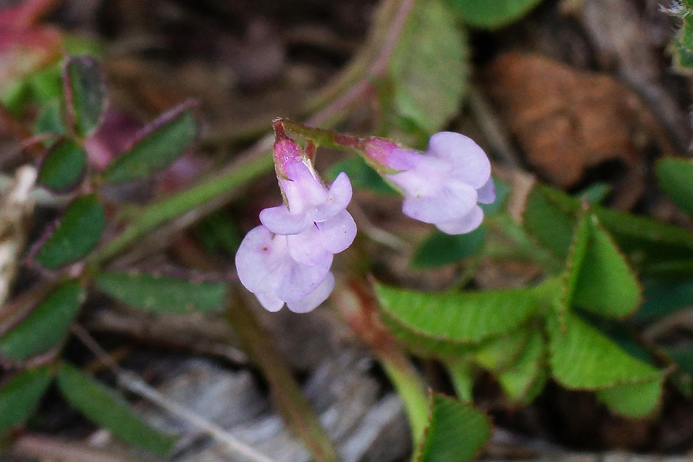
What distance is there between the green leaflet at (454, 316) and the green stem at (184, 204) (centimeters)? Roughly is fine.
Approximately 2 centimetres
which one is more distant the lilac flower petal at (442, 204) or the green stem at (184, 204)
The green stem
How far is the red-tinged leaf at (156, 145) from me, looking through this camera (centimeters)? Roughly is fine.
Approximately 7 centimetres
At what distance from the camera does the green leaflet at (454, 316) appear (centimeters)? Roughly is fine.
Approximately 6 centimetres
